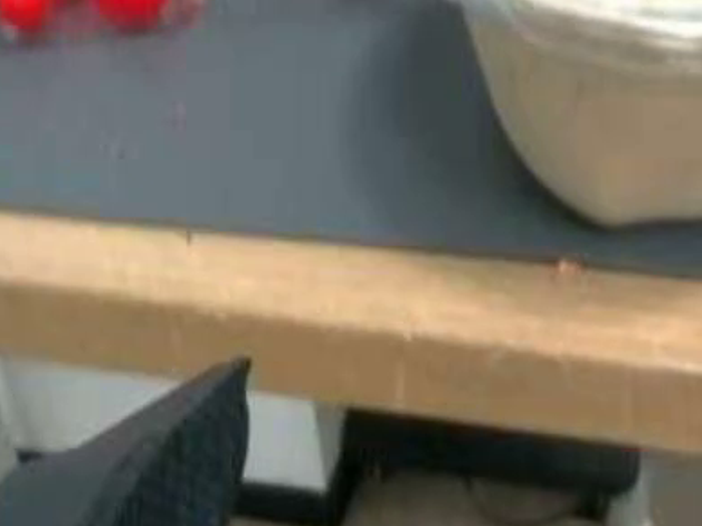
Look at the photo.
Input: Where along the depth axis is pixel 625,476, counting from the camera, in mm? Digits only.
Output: 1209
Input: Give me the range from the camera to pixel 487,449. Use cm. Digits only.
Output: 130.1
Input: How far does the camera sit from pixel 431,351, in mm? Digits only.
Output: 225
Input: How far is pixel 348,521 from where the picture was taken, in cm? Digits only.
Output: 129.1
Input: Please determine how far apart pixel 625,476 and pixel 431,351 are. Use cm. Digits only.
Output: 107.3
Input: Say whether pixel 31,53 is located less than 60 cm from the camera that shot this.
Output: yes
